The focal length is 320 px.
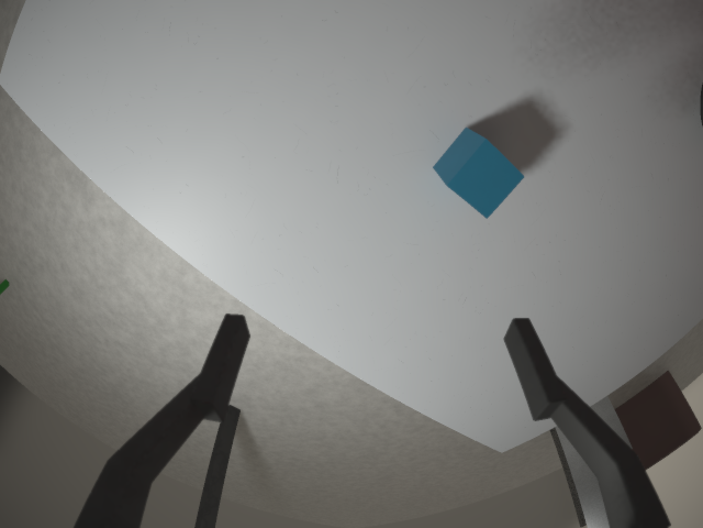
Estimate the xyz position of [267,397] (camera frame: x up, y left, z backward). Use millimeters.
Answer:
(-736, 463, -1602)

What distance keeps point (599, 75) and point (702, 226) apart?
0.292 meters

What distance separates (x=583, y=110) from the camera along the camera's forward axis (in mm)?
183

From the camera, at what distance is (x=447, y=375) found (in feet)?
1.172

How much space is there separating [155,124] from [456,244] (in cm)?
26.2

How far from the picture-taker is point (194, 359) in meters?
1.434

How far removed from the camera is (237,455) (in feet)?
7.180

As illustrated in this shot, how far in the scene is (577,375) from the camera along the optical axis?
379 millimetres

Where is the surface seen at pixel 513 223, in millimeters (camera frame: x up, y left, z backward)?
(34, -137, -242)

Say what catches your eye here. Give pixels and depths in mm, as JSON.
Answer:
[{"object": "block", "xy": [478, 172], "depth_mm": 180}]

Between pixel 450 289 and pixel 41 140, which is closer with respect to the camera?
pixel 450 289

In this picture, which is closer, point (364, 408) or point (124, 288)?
point (124, 288)

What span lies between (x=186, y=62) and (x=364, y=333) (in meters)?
0.287

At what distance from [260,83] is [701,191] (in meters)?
0.483

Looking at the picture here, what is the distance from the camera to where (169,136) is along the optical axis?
20.2 centimetres

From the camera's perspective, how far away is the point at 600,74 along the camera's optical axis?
6.43 inches

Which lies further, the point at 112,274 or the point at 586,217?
the point at 112,274

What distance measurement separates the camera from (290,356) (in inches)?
54.68
